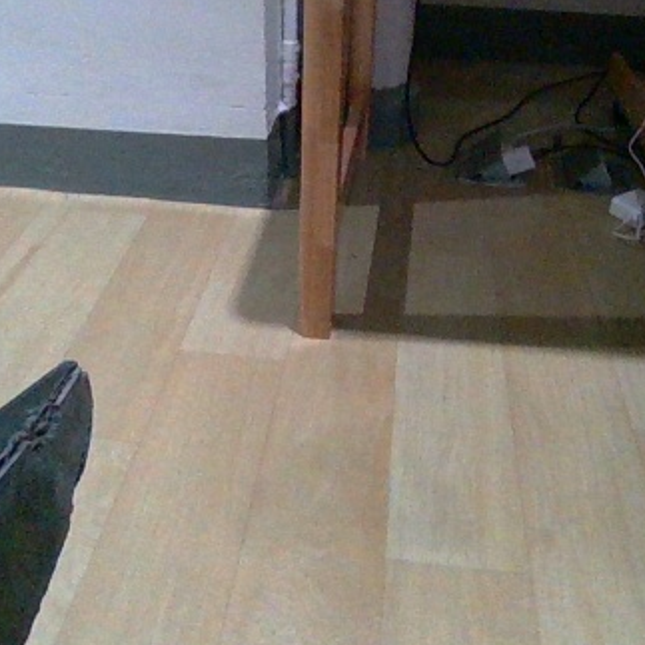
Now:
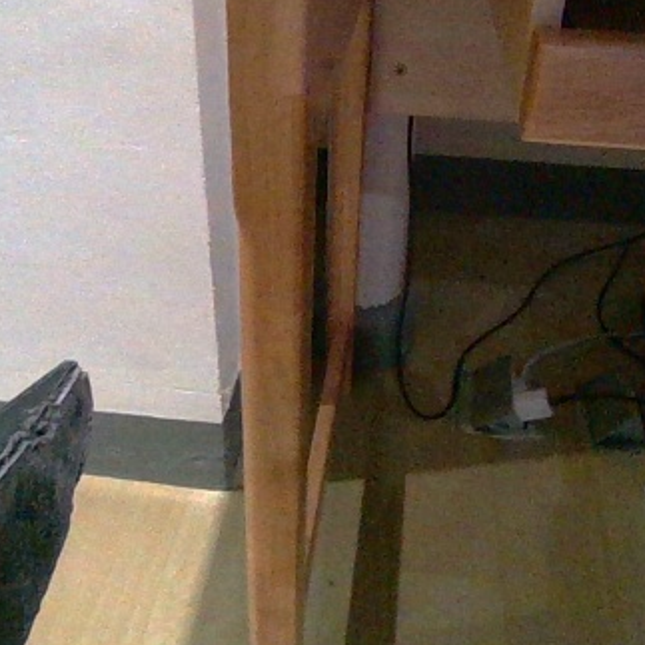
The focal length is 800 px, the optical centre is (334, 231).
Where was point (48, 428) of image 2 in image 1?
on the gripper
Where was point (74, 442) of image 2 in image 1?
on the gripper
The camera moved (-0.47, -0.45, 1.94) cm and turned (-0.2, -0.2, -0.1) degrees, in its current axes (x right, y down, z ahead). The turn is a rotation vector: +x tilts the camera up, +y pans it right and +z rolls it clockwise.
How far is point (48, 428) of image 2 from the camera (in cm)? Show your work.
Same point in image 1: it moves with the camera, so can't triangulate
Depth ≈ 8.7 cm
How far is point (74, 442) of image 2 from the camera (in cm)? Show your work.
Same point in image 1: it moves with the camera, so can't triangulate
Depth ≈ 9.6 cm
